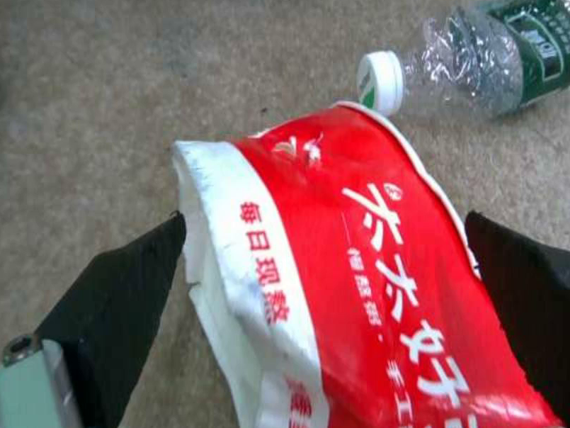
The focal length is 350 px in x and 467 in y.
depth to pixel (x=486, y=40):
22.1 cm.
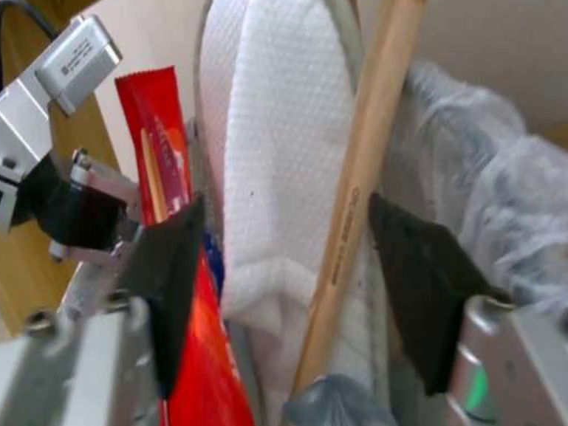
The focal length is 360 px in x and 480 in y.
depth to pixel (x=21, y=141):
16.0 cm.
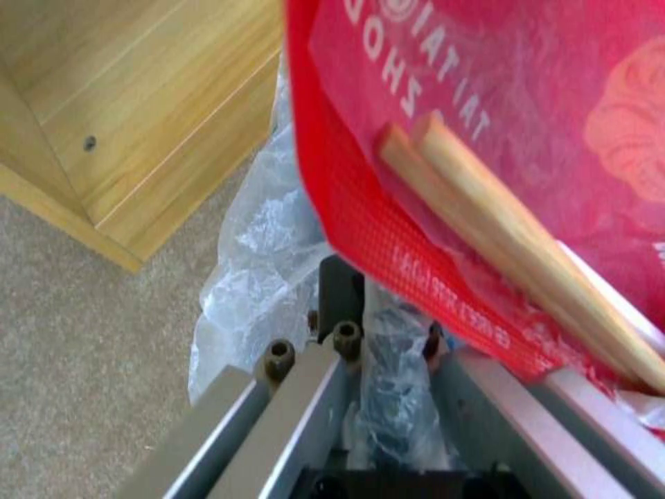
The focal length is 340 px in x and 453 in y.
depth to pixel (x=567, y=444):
6.8 cm.
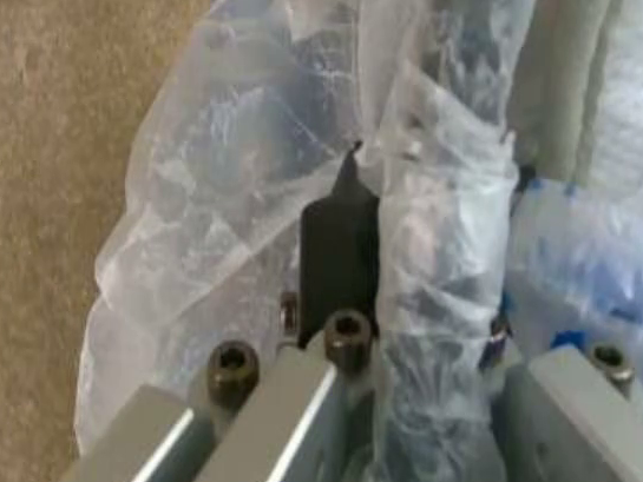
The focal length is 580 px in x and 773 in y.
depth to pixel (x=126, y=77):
40.8 cm.
